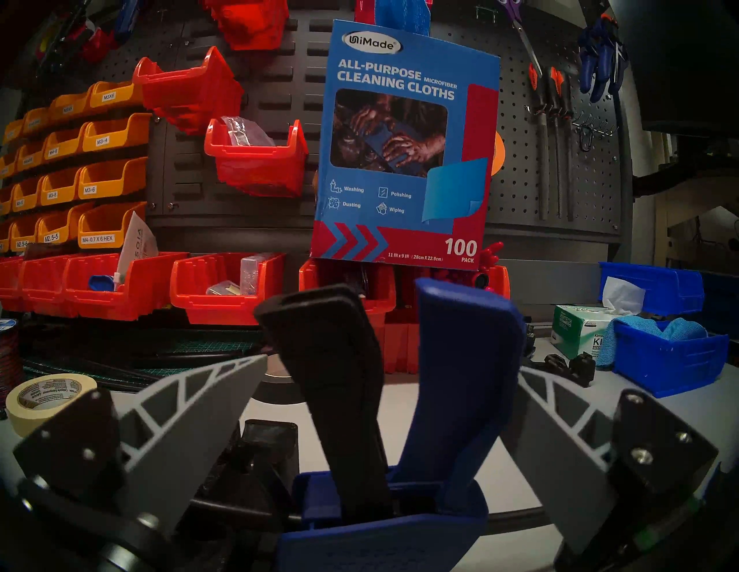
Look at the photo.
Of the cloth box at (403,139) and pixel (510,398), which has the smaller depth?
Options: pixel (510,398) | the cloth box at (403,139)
pixel (510,398)
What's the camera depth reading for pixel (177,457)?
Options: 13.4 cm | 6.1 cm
6.1 cm
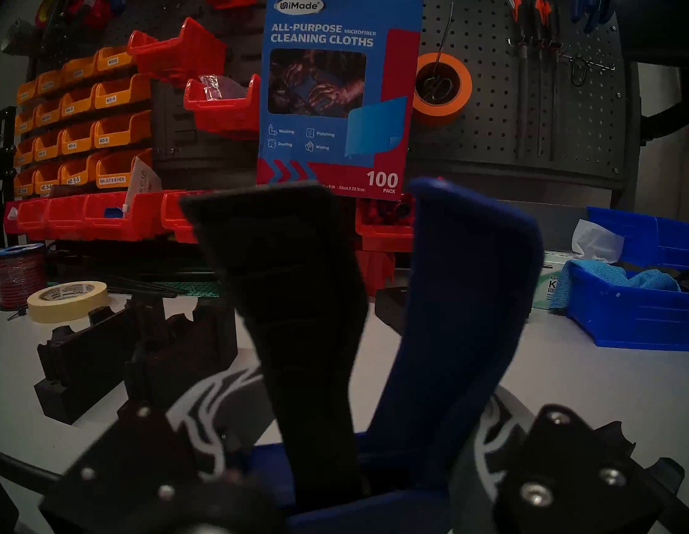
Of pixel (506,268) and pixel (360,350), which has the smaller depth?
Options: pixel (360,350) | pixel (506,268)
pixel (506,268)
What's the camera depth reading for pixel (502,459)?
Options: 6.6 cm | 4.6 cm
6.6 cm
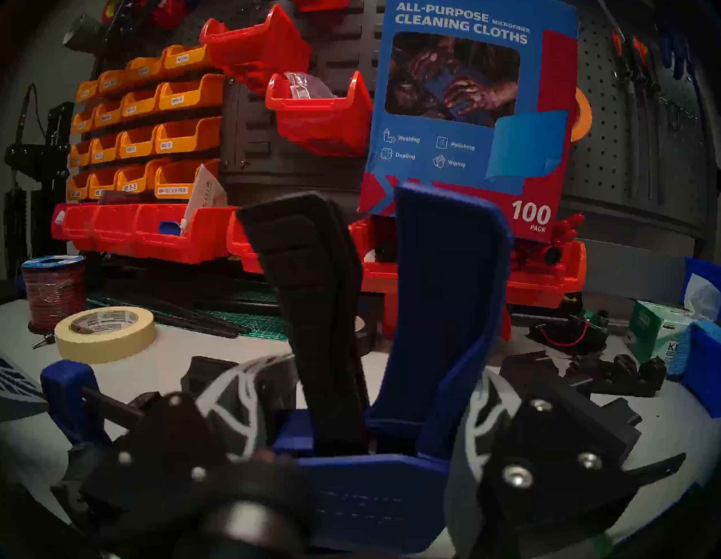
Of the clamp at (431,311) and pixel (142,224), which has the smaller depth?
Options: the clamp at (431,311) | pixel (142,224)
the clamp at (431,311)
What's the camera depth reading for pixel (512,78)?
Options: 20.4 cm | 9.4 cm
20.4 cm
